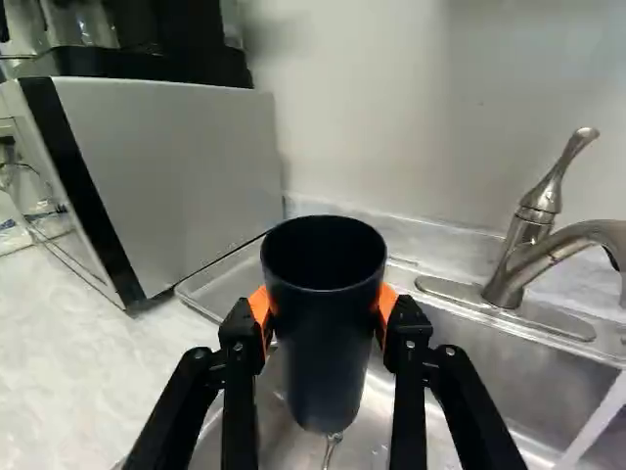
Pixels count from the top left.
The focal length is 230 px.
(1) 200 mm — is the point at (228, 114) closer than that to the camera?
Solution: no
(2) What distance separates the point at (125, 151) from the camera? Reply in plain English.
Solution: The point at (125, 151) sits about 283 mm away.
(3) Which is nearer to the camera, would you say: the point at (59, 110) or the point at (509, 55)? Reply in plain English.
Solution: The point at (59, 110) is closer to the camera.
